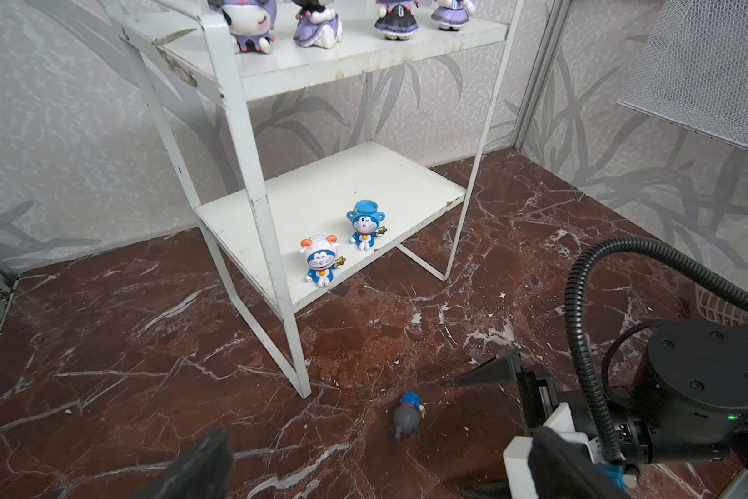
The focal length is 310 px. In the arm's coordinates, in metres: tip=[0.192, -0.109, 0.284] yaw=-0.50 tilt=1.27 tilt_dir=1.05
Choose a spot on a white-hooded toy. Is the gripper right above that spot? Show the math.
White-hooded toy: pixel (321, 261)
Going straight down, the gripper lands: below the picture
Offset right in the picture ≈ -0.045 m
Offset up in the picture ≈ 0.170 m
Picture right, in the arm's axes = (cos(yaw), sin(yaw)) = (cos(-0.50), sin(-0.50)) = (0.878, -0.479)
Picture up, in the arm's axes = (-sin(yaw), cos(yaw)) = (0.479, 0.878)
Move = offset right · picture right + offset up · picture up = -0.045 · (0.878, -0.479) + 0.170 · (0.479, 0.878) = (0.042, 0.171) m
Goal = tip + move = (0.192, -0.109) + (0.042, 0.171) = (0.234, 0.062) m
Length of the move = √(0.042² + 0.171²) = 0.176 m
Lined up (within 0.02 m)? 0.176 ≥ 0.02, so no
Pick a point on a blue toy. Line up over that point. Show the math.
Blue toy: pixel (364, 228)
Going straight down, the gripper lands: below the picture
Offset right in the picture ≈ -0.008 m
Offset up in the picture ≈ 0.221 m
Picture right, in the arm's axes = (cos(yaw), sin(yaw)) = (cos(-0.50), sin(-0.50)) = (0.878, -0.479)
Picture up, in the arm's axes = (-sin(yaw), cos(yaw)) = (0.479, 0.878)
Move = offset right · picture right + offset up · picture up = -0.008 · (0.878, -0.479) + 0.221 · (0.479, 0.878) = (0.099, 0.198) m
Goal = tip + move = (0.192, -0.109) + (0.099, 0.198) = (0.291, 0.089) m
Length of the move = √(0.099² + 0.198²) = 0.221 m
Already lined up (within 0.02 m)? 0.221 ≥ 0.02, so no
